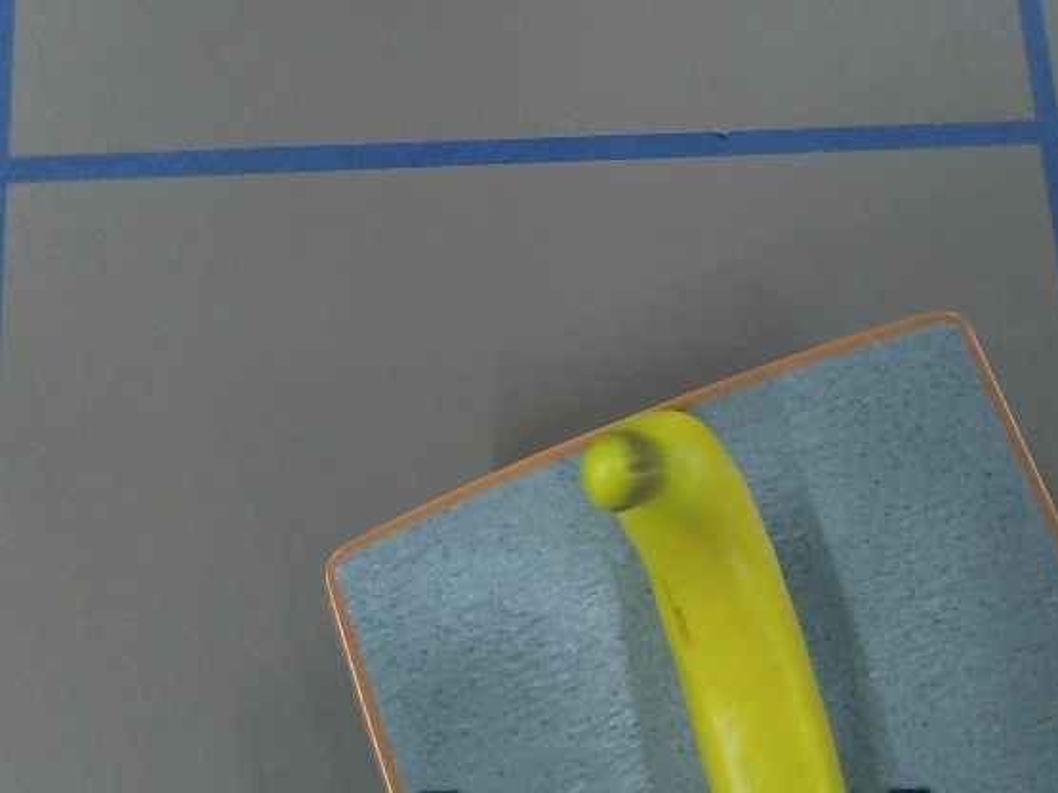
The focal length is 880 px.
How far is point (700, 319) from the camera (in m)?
0.34
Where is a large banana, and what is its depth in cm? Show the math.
Location: (675, 488)
Edges: (667, 635), (783, 586)
Size in the image = √((783 - 667)² + (635 - 586)²) = 126 px
Actual size ≈ 3.5 cm
Distance = focal length × actual size / size in the image = 880 × 3.5 / 126 = 24.4 cm
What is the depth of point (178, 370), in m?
0.32
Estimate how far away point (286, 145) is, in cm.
33.3
